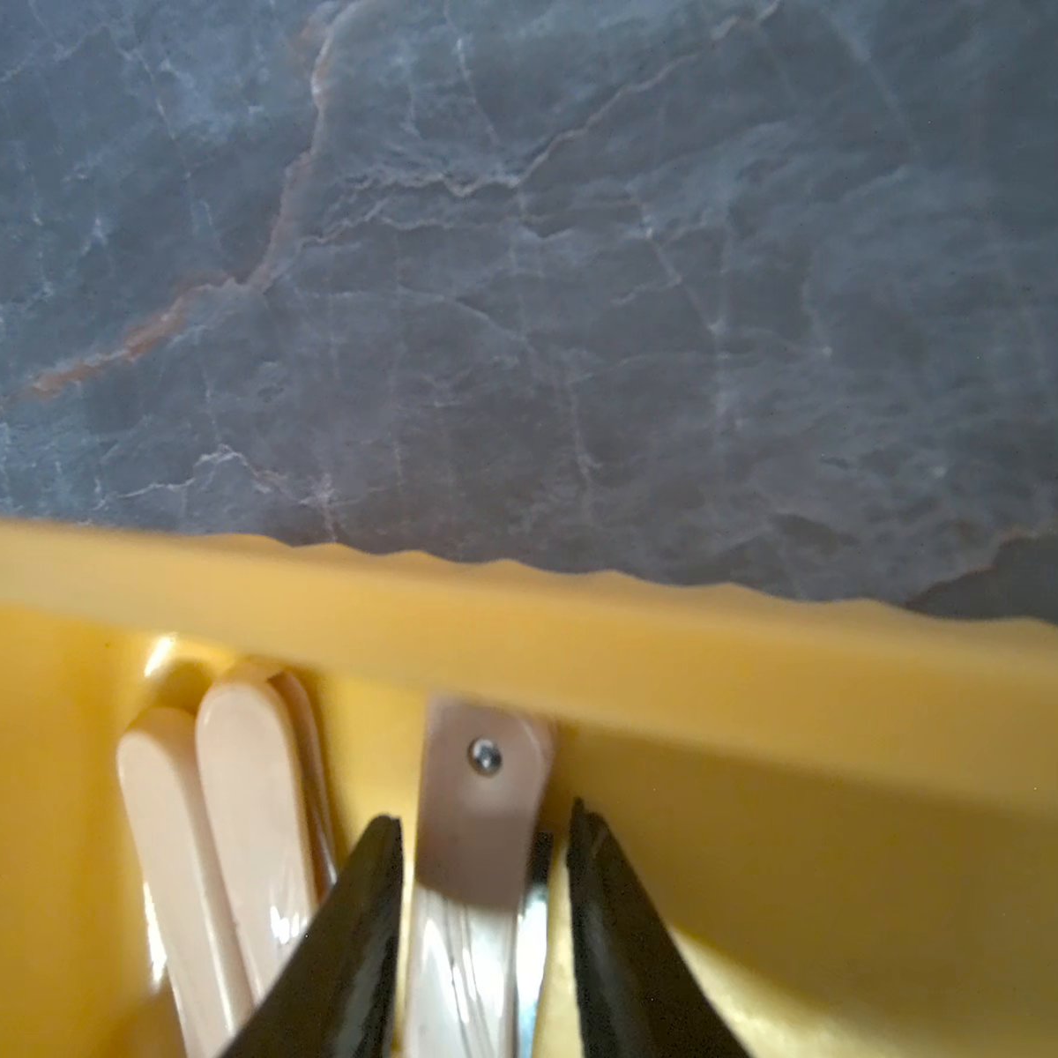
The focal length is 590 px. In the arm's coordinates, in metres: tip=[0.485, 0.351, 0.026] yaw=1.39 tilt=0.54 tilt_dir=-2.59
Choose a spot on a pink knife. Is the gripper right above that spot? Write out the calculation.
Pink knife: at (473, 879)
Spot straight below the gripper: (480, 856)
Offset right in the picture ≈ 0.002 m
Offset up in the picture ≈ 0.001 m
Picture right, in the arm's axes = (cos(yaw), sin(yaw)) = (cos(1.39), sin(1.39)) = (0.180, 0.984)
Picture up, in the arm's axes = (-sin(yaw), cos(yaw)) = (-0.984, 0.180)
Move = offset right × picture right + offset up × picture up = 0.002 × (0.180, 0.984) + 0.001 × (-0.984, 0.180) = (-0.001, 0.002) m
New position = tip + move = (0.485, 0.351) + (-0.001, 0.002) = (0.484, 0.353) m
Length of the move = √((-0.001)² + 0.002²) = 0.002 m
Lined up (within 0.02 m)? 0.002 < 0.02, so yes
